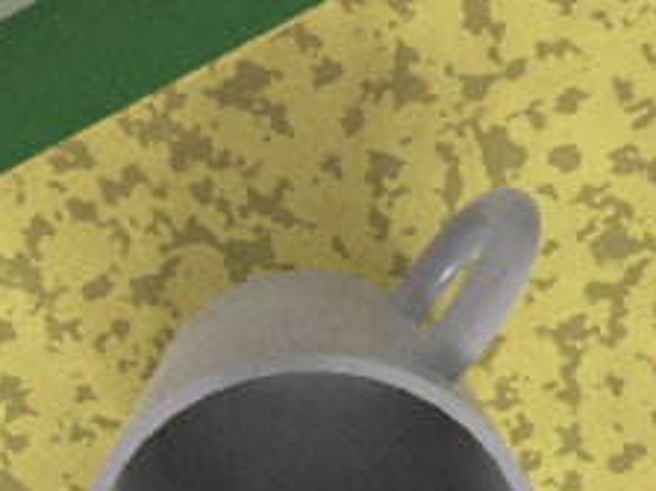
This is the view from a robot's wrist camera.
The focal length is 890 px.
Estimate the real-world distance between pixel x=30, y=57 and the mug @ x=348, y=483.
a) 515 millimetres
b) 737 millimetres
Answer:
b) 737 millimetres
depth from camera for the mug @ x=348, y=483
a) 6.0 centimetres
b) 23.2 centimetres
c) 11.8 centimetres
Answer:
b) 23.2 centimetres
